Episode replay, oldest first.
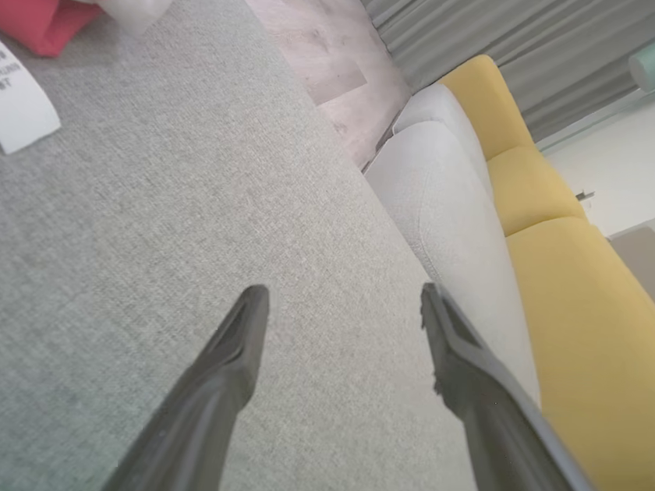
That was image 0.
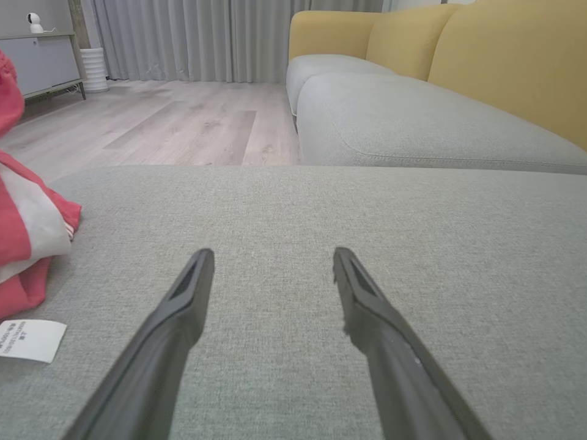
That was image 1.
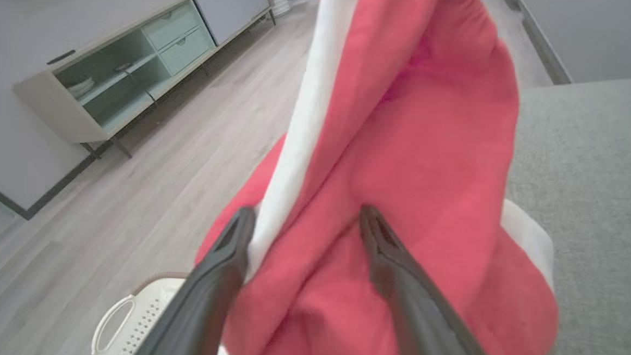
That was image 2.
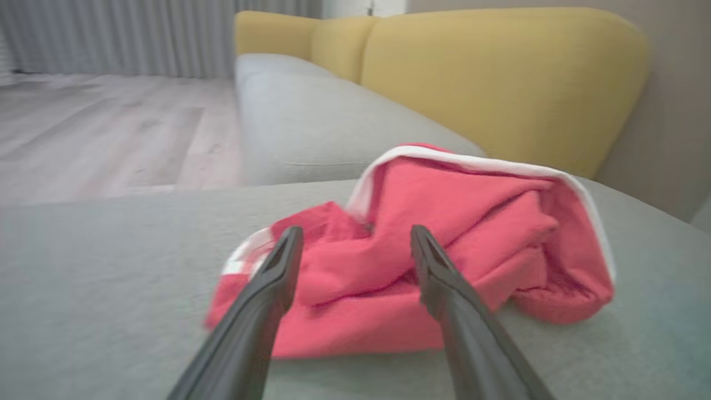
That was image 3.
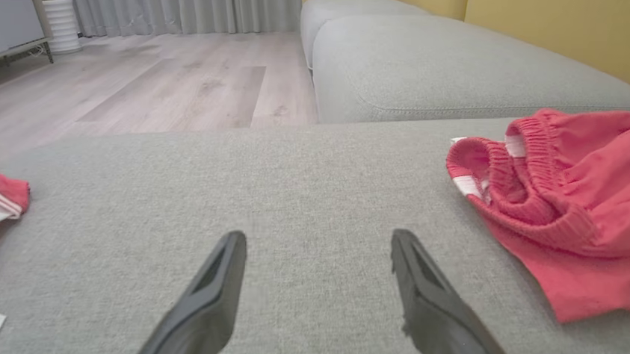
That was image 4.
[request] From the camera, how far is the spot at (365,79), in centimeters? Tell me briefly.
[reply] That's 71.0 cm.
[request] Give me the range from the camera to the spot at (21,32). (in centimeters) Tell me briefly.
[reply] 220.6 cm or so.
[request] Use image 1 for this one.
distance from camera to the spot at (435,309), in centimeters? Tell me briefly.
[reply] The depth is 18.9 cm.
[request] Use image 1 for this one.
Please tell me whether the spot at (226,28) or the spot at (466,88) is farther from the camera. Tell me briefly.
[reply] Probably the spot at (226,28).
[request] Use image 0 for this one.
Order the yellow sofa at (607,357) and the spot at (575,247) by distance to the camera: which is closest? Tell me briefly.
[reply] The yellow sofa at (607,357), it seems.
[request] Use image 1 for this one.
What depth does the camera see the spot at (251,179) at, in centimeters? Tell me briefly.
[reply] 35.3 cm, roughly.
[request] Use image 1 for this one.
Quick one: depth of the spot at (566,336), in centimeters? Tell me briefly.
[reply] Roughly 17.7 cm.
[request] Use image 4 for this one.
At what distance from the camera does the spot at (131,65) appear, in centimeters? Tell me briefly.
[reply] Maybe 240.5 cm.
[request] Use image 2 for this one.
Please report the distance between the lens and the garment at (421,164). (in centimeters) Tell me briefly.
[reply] About 10.1 cm from the camera.
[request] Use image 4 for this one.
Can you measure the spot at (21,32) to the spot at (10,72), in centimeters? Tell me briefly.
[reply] ~26.6 cm
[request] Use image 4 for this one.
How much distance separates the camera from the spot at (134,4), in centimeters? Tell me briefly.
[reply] The camera is 337.7 cm from the spot at (134,4).
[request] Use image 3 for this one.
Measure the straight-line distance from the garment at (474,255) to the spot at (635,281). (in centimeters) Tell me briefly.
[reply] approx 22.3 cm
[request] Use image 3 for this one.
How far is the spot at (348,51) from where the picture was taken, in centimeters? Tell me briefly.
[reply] Around 157.0 cm.
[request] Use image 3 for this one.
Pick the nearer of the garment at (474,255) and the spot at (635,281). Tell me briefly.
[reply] Pretty sure it's the garment at (474,255).
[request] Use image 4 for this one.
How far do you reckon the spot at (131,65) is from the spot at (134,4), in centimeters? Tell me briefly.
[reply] I get 134.4 cm.
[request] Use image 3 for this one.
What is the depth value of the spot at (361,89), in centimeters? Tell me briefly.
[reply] Maybe 113.6 cm.
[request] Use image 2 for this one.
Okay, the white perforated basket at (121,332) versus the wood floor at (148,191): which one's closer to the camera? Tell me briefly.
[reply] That would be the white perforated basket.
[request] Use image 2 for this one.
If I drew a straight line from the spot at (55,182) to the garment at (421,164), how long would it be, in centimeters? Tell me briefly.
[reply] I get 188.6 cm.
